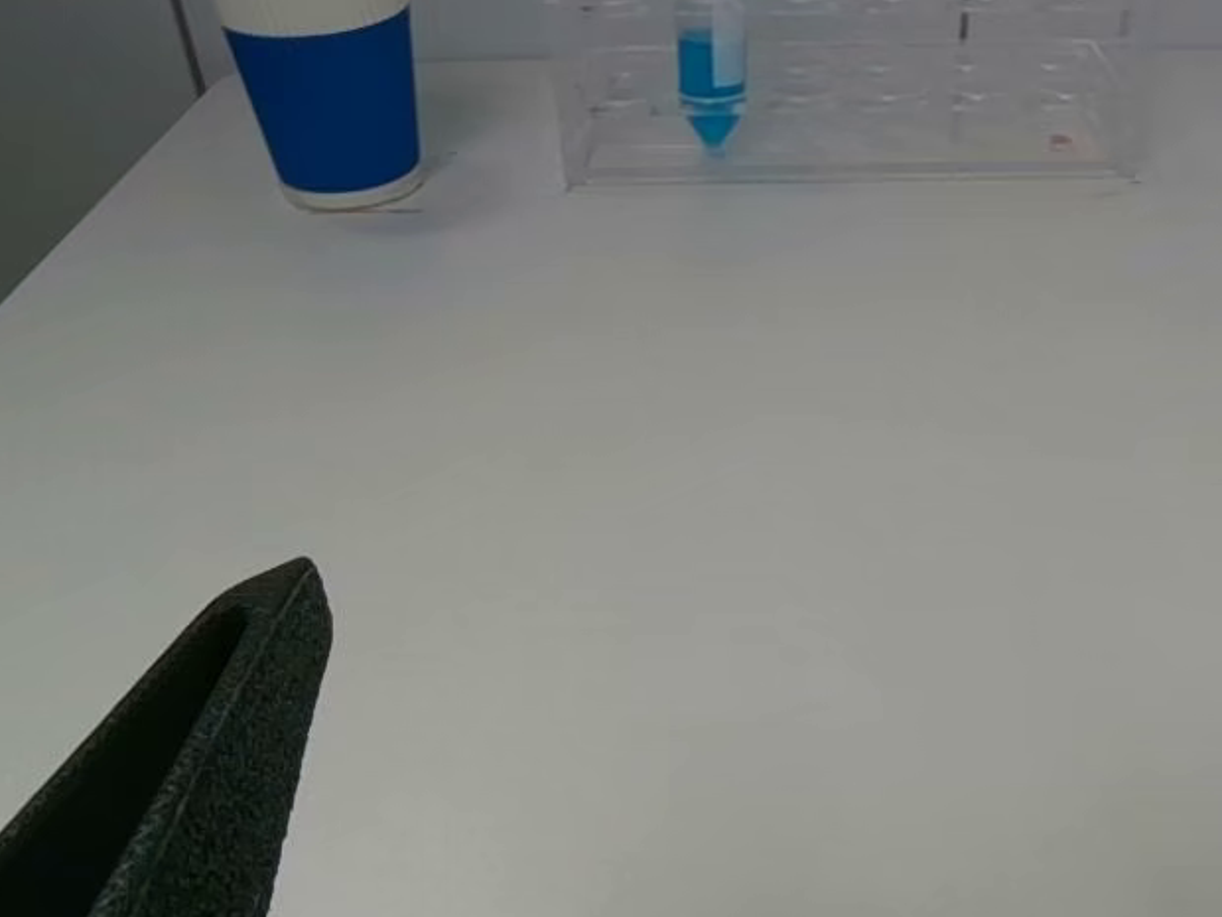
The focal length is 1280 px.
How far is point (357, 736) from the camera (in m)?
0.299
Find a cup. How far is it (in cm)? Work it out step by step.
Position in the image: (328, 60)
Edge pixels: (237, 75), (412, 63)
Size in the image = √((412 - 237)² + (75 - 63)²) = 175 px
Real size ≈ 6.7 cm
Distance = focal length · real size / size in the image = 1280 · 6.7 / 175 = 49.0 cm
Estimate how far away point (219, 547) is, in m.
0.354
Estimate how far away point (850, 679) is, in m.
0.308
